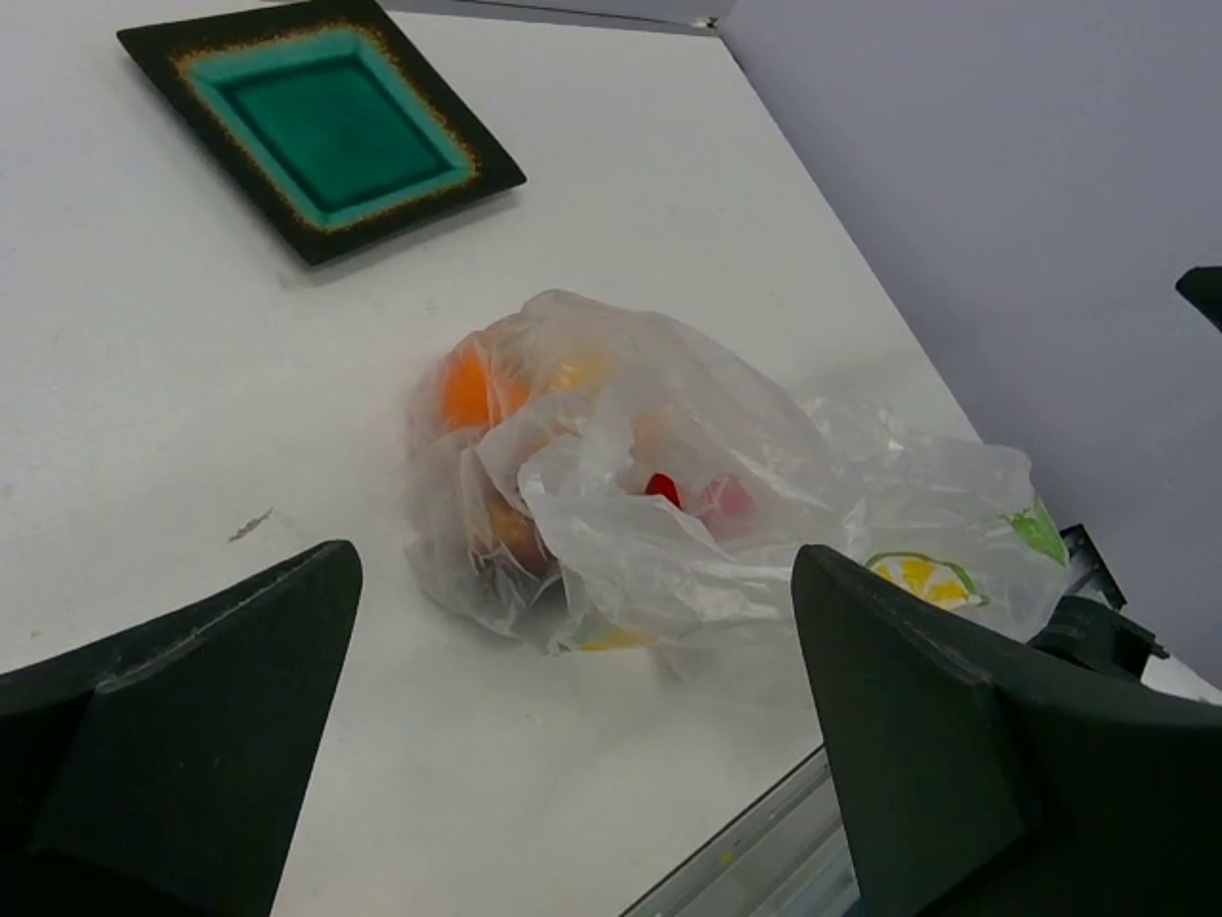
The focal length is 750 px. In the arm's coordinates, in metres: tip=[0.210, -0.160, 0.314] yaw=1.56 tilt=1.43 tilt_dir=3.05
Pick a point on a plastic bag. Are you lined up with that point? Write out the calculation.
Plastic bag: pixel (569, 530)
Where the gripper would land if lowered straight down: (328, 763)
Gap right in the image ≈ 0.062 m
Gap up in the image ≈ 0.080 m
Image right, in the arm's axes = (cos(yaw), sin(yaw)) = (cos(1.56), sin(1.56)) = (0.011, 1.000)
Image up, in the arm's axes = (-sin(yaw), cos(yaw)) = (-1.000, 0.011)
Move = gap right × image right + gap up × image up = 0.062 × (0.011, 1.000) + 0.080 × (-1.000, 0.011) = (-0.079, 0.063) m
Target = tip + move = (0.210, -0.160) + (-0.079, 0.063) = (0.131, -0.097) m
Distance to move = √((-0.079)² + 0.063²) = 0.101 m
Lined up (within 0.02 m)? 0.101 ≥ 0.02, so no
